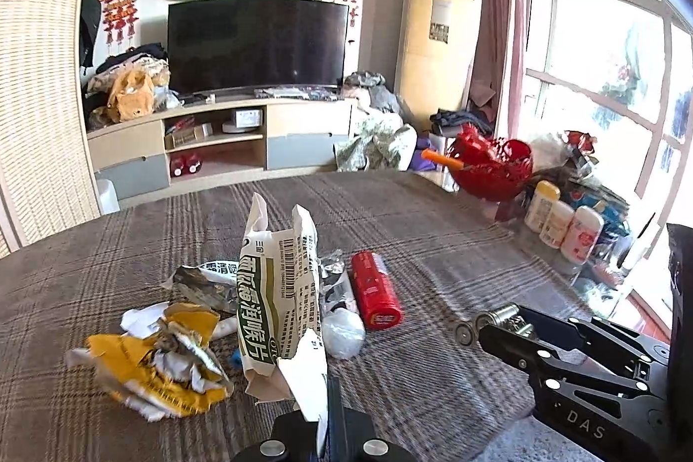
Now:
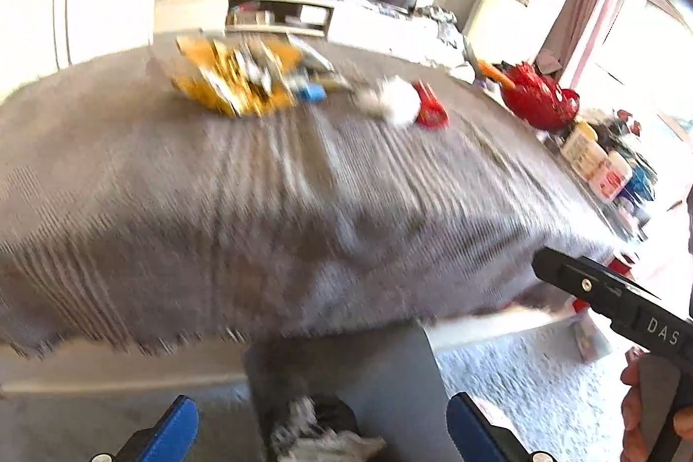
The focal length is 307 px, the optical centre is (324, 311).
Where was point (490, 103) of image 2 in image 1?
[443, 200]
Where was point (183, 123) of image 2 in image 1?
[133, 429]
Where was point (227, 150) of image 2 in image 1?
out of view
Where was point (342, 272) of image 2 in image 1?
out of view
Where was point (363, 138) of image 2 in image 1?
hidden
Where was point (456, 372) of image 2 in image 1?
out of view
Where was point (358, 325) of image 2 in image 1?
out of view
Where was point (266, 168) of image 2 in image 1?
out of view
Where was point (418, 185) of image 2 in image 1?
out of view
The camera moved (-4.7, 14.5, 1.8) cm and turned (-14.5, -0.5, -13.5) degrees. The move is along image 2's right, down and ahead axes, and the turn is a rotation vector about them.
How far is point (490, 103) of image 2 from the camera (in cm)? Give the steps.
Match in image 1: (443, 200)
Lens distortion: too large to triangulate
Depth by eye ~ 44.8 cm
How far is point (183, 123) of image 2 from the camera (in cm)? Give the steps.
Match in image 1: (133, 429)
Lens distortion: too large to triangulate
Depth by eye ~ 18.0 cm
